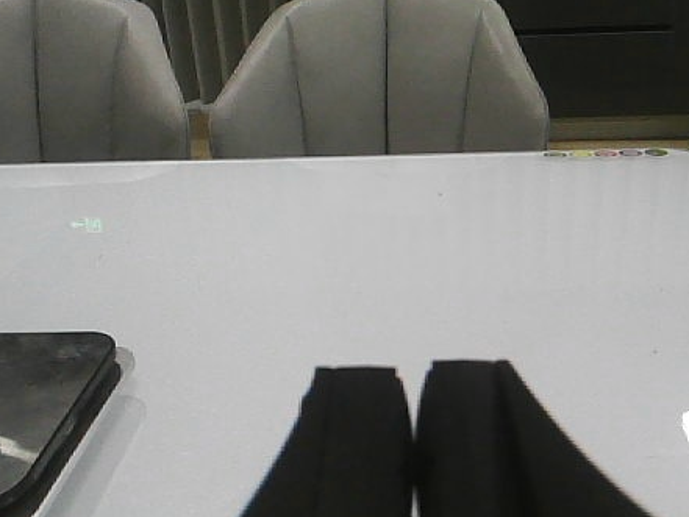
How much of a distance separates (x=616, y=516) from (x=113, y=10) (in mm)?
1200

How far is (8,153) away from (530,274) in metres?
0.898

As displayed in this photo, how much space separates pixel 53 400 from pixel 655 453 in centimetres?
30.8

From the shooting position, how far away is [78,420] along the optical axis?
40.2 cm

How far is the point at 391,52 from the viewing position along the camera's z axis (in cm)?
112.8

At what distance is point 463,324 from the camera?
523 millimetres

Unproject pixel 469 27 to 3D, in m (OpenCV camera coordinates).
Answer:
(0.178, -0.330, 1.074)

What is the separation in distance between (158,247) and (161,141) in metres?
0.438

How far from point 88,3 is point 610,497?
1.221 meters

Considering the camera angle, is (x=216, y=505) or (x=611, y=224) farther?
(x=611, y=224)

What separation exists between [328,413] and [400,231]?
22.53 inches

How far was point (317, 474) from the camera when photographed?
9.1 cm

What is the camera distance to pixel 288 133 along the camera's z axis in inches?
44.10

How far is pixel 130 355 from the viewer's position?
1.578 feet

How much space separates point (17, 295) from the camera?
60.7cm

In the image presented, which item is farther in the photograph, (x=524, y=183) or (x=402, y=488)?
(x=524, y=183)

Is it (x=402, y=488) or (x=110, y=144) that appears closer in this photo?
(x=402, y=488)

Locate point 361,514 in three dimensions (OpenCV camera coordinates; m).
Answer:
(0.002, 0.027, 0.085)

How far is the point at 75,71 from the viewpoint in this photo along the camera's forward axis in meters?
1.153

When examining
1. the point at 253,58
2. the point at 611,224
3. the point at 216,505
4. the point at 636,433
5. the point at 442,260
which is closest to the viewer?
the point at 216,505

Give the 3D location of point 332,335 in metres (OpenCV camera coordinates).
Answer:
(-0.008, 0.051, 0.522)

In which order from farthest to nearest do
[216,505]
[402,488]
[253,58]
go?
[253,58] → [216,505] → [402,488]

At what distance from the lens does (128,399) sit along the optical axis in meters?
0.471
